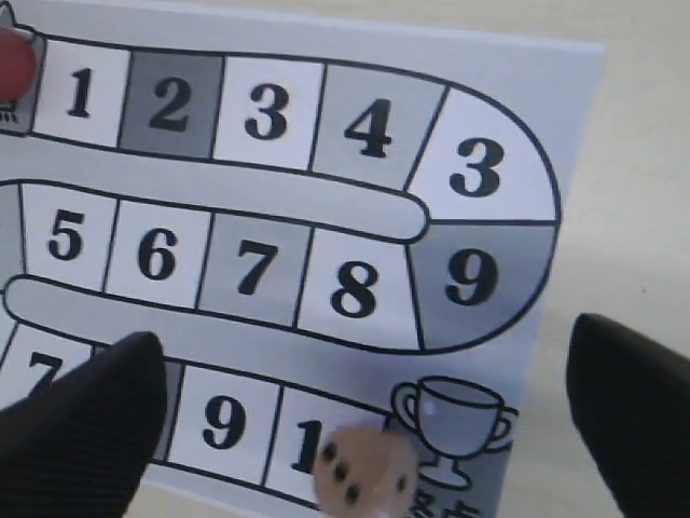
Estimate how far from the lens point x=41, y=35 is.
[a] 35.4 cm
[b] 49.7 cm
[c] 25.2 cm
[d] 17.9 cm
[c]
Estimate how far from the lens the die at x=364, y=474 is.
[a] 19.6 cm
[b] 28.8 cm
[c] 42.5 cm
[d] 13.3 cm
[a]
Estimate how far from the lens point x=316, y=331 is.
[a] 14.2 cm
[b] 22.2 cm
[b]
